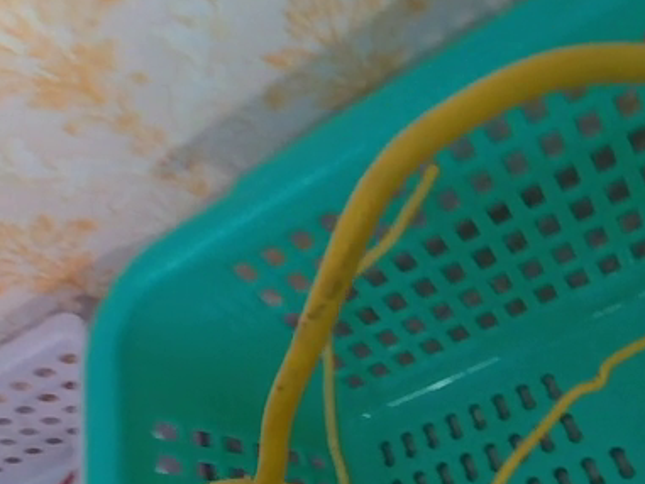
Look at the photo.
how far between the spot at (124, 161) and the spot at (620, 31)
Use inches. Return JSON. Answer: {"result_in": 6.1}
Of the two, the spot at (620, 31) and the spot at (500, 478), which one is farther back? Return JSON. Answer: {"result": "spot at (500, 478)"}
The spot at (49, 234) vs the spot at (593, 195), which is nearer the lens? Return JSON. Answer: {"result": "spot at (593, 195)"}
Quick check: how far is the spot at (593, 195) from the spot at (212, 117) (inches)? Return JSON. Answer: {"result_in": 4.8}
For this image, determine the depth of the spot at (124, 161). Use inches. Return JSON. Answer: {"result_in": 9.0}
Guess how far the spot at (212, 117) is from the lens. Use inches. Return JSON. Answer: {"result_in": 8.8}
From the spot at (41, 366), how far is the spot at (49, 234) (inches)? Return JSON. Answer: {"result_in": 2.2}
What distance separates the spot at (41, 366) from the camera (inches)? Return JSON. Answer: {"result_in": 10.1}
